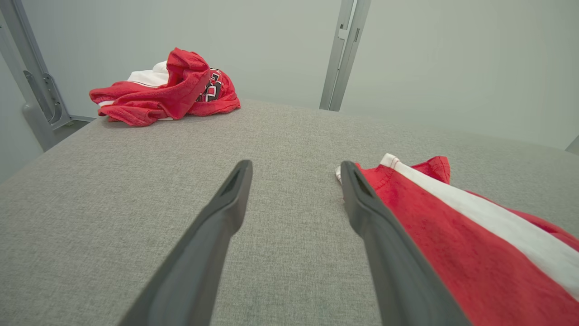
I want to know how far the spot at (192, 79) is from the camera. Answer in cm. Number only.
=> 30.3
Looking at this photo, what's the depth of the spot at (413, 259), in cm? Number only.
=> 6.1
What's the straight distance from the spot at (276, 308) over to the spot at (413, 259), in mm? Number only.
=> 133
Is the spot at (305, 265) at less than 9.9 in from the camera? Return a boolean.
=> True
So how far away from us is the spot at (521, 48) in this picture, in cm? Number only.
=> 62.2
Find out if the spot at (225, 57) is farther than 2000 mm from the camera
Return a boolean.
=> False
